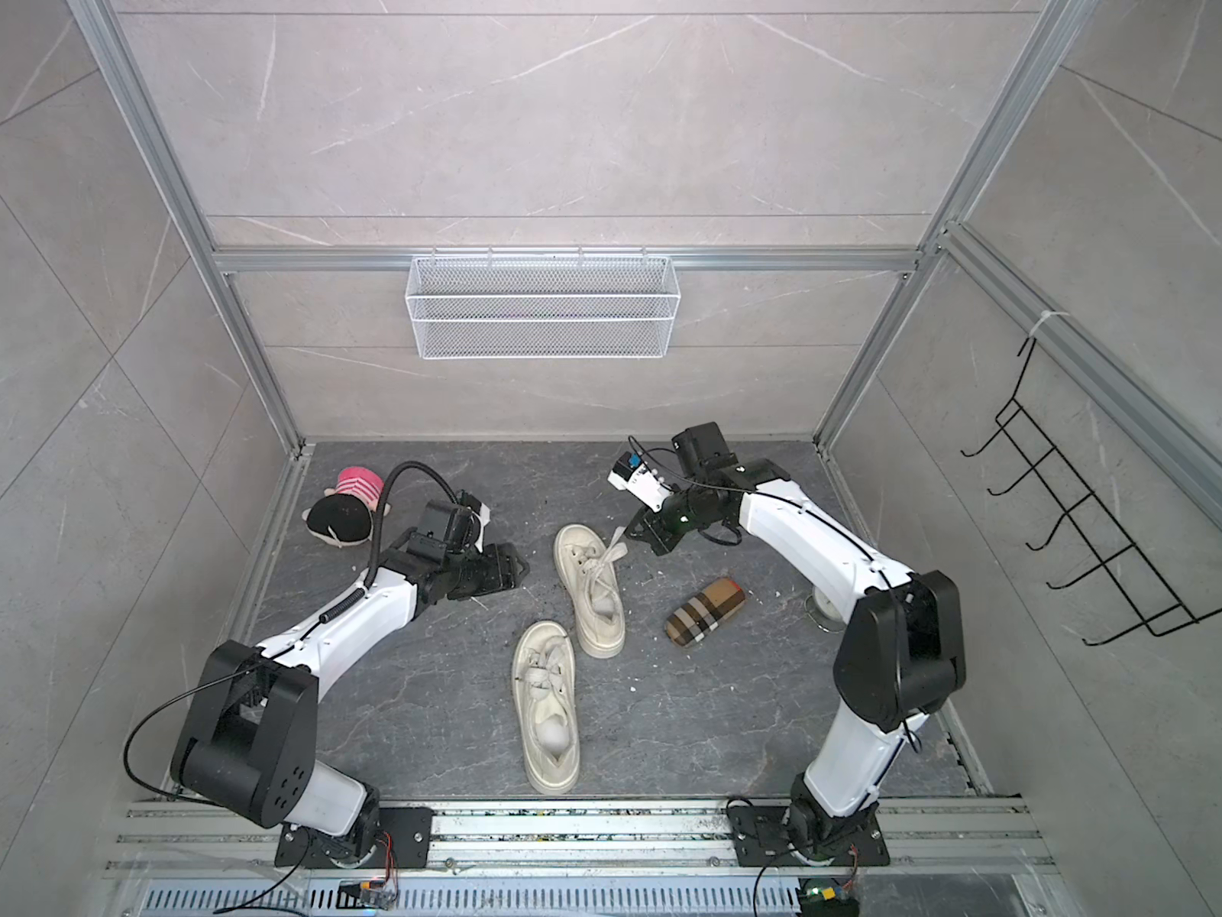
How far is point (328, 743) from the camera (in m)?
0.835
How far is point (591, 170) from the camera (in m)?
0.839
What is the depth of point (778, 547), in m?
0.610
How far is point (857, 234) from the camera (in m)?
0.923
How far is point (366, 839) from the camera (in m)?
0.673
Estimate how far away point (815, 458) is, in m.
1.211
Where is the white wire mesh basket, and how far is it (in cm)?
(450, 317), 95.6 cm
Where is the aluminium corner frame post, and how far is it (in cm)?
(1058, 21), 69.3 cm
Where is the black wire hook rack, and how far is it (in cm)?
(1161, 611), 59.3 cm
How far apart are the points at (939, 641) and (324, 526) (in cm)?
89.2
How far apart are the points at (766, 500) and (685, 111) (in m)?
0.569
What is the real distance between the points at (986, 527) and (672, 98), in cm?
78.9
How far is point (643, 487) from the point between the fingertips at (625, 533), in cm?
11.2
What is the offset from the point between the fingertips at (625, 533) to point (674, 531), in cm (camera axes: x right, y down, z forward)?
5.4, -1.1, -9.8
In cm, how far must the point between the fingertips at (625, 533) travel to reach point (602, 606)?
13.0
